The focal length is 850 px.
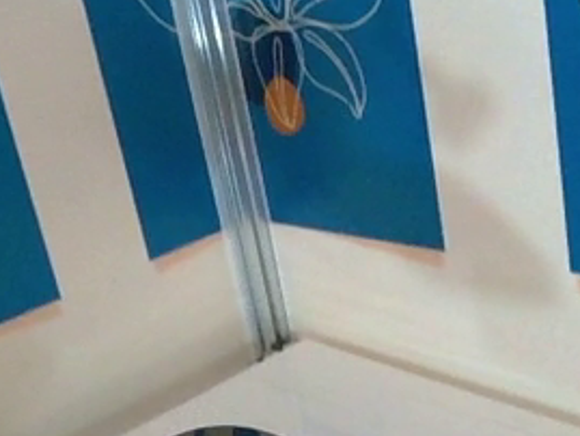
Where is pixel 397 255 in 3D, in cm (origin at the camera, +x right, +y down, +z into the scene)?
(10.2, 3.7, 82.2)

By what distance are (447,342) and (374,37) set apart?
0.29 m

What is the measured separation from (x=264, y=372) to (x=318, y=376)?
0.216 feet

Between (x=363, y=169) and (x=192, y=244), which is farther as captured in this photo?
(x=192, y=244)

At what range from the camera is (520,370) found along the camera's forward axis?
0.75m

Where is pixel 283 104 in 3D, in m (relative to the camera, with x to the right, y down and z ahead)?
(-0.008, -0.117, 0.885)

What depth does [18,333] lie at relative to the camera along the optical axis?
2.685 ft

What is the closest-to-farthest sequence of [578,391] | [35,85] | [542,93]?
[542,93] → [578,391] → [35,85]

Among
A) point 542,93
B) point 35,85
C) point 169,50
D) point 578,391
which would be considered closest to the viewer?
point 542,93

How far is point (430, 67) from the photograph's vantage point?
2.367 feet

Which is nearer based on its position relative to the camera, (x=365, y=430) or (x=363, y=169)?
(x=365, y=430)

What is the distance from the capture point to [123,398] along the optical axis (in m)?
0.91

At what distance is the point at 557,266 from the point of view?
68.6 centimetres

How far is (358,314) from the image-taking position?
35.24 inches

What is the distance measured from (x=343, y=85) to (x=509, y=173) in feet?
0.63

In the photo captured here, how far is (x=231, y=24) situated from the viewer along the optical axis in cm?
90.3

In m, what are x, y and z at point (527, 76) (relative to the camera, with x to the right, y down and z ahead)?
(0.177, -0.106, 0.654)

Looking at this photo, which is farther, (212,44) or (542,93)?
(212,44)

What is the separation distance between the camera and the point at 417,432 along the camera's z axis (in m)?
0.73

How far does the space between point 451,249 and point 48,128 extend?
15.77 inches

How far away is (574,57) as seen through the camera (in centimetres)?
62.0

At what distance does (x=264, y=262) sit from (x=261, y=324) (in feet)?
0.26

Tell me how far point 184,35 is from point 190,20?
0.056 feet
